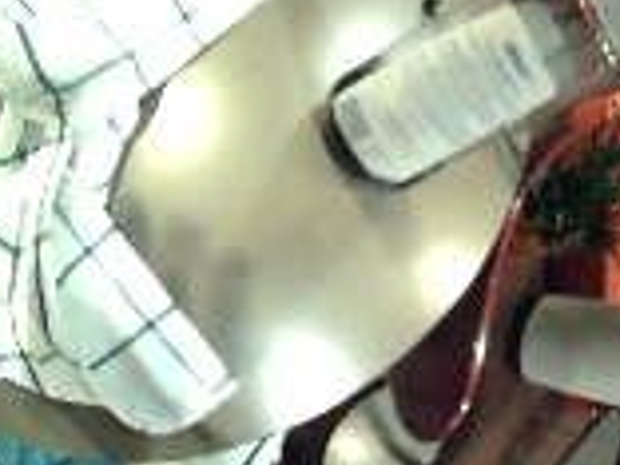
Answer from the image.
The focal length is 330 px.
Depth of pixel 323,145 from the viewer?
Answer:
0.235 m
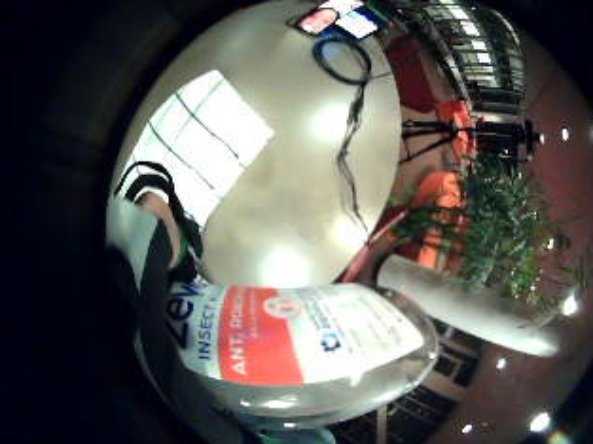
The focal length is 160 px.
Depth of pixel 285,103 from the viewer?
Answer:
0.230 m
